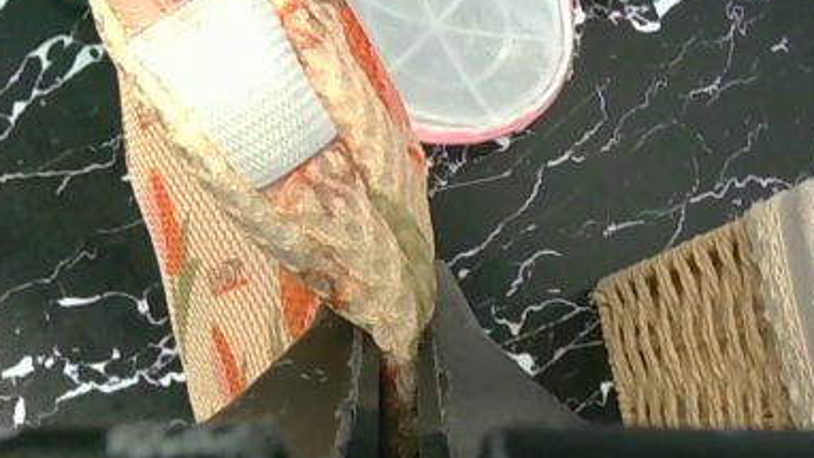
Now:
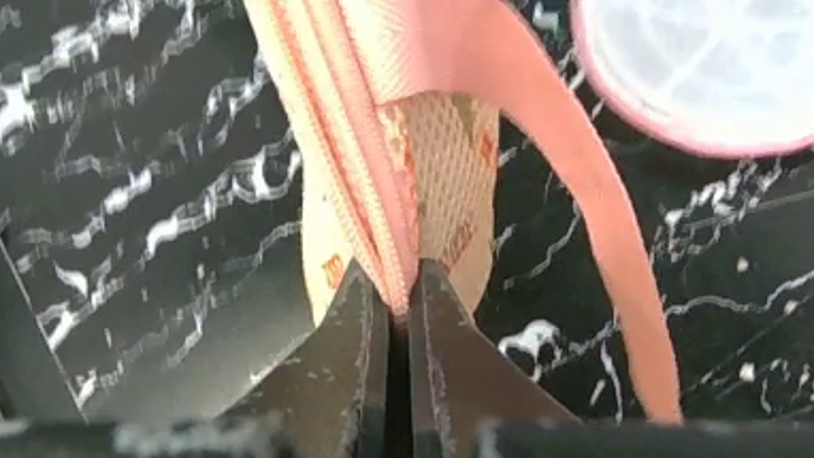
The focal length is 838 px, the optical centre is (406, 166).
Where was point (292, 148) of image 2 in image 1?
[18, 98]
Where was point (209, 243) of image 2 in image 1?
out of view
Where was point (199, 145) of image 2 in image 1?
out of view
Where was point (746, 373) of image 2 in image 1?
hidden
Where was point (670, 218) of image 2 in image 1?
hidden
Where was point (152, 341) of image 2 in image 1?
out of view
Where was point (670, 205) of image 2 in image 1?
hidden
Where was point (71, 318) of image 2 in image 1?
out of view
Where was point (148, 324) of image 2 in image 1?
out of view
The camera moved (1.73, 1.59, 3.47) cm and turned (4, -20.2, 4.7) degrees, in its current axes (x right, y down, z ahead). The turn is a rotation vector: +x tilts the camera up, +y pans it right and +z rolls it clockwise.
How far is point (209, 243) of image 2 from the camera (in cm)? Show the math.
In image 1: out of view, so can't triangulate
Depth ≈ 41.8 cm
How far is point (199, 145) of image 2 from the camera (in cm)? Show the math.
In image 1: out of view, so can't triangulate
Depth ≈ 44.3 cm
